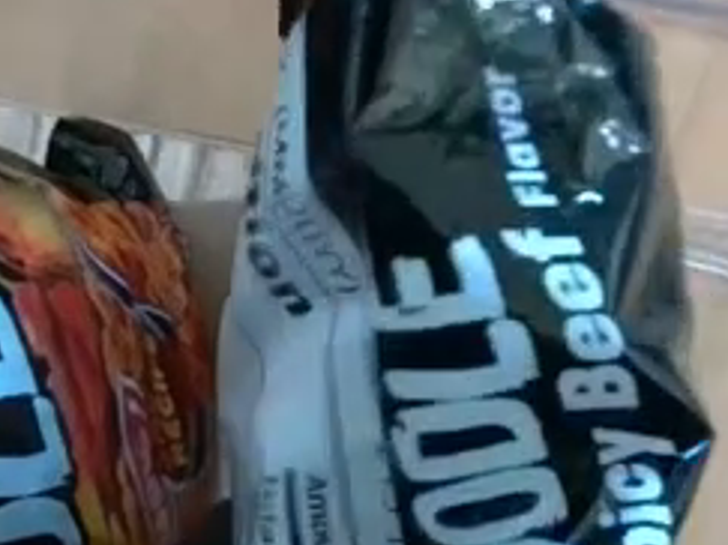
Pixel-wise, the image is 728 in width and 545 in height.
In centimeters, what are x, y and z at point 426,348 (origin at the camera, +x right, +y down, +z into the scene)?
(0.4, 0.5, 6.8)

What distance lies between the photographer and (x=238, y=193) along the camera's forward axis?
0.529 feet

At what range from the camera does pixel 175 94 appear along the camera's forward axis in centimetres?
16.2

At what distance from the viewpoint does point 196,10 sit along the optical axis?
0.163 metres

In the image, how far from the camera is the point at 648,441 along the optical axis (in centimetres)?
6.7

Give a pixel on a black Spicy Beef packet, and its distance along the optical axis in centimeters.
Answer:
(444, 387), 6.7 centimeters

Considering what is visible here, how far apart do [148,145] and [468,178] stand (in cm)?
10.2

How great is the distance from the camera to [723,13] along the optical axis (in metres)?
0.174

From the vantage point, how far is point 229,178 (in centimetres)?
16.2

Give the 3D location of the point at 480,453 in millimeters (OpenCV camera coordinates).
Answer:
(8, 12, 66)

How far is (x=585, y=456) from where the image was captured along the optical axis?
66 mm

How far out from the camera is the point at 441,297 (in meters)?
0.068
